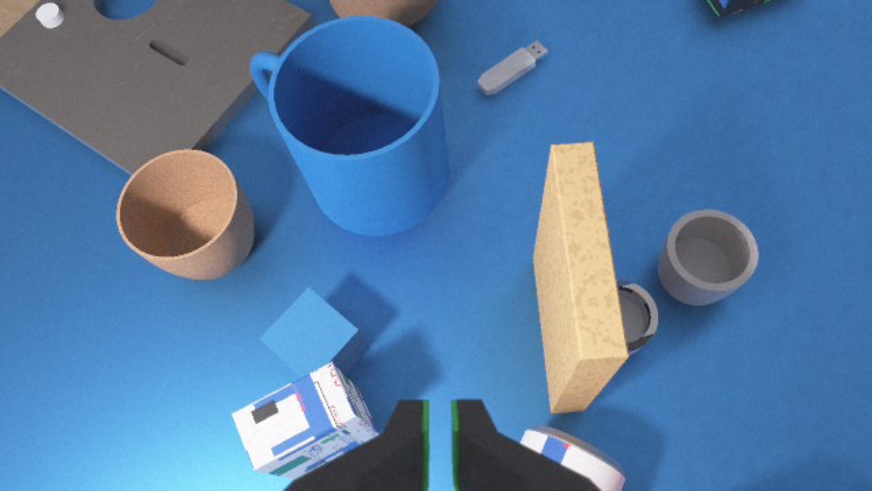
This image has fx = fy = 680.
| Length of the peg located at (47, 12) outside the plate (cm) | 0.7 centimeters |
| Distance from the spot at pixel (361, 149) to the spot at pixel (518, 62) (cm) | 12.1 centimeters |
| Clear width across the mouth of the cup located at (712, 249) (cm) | 3.9 centimeters |
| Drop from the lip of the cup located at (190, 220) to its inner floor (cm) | 5.0 centimeters |
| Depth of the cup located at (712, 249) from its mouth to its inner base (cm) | 2.7 centimeters |
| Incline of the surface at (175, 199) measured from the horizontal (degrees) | 78° |
